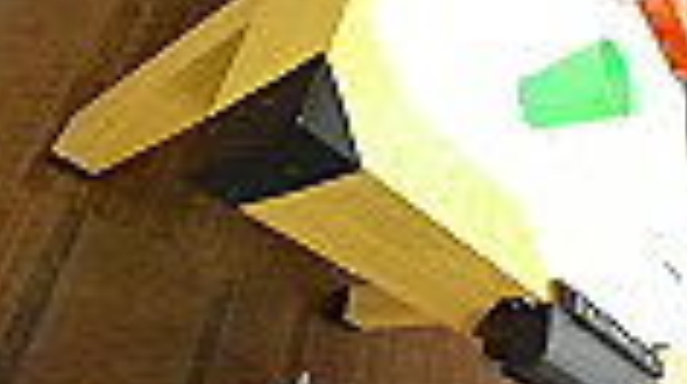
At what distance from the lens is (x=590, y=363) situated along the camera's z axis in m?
0.43

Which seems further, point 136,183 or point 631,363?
point 136,183

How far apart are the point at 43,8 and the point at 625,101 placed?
98.3cm

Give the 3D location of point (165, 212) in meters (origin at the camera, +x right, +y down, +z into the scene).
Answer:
(-0.341, 0.039, 1.051)

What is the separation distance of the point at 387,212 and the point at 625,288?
370 millimetres

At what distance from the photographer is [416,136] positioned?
0.34 metres

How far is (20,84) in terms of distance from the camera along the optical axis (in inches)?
36.70

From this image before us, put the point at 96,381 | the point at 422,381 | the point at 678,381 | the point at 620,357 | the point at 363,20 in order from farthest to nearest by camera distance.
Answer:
1. the point at 422,381
2. the point at 96,381
3. the point at 678,381
4. the point at 620,357
5. the point at 363,20

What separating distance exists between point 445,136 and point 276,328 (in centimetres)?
86.5

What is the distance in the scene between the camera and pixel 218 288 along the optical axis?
3.572 ft

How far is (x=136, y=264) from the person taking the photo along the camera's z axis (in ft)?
3.27

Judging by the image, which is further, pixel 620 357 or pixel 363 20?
pixel 620 357

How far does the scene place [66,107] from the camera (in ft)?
3.19

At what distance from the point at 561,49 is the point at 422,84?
273 mm

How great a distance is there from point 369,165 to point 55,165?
0.81m

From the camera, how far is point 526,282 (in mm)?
400

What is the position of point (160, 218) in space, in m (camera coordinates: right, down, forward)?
(-0.349, 0.049, 1.042)

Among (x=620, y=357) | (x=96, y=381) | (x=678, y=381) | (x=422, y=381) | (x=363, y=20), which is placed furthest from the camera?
(x=422, y=381)

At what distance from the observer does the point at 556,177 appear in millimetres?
502

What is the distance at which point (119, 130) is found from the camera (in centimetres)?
75.1

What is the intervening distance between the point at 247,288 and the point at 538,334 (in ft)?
2.65

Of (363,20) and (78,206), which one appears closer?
(363,20)

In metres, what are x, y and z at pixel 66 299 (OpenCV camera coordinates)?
(-0.453, 0.177, 0.913)
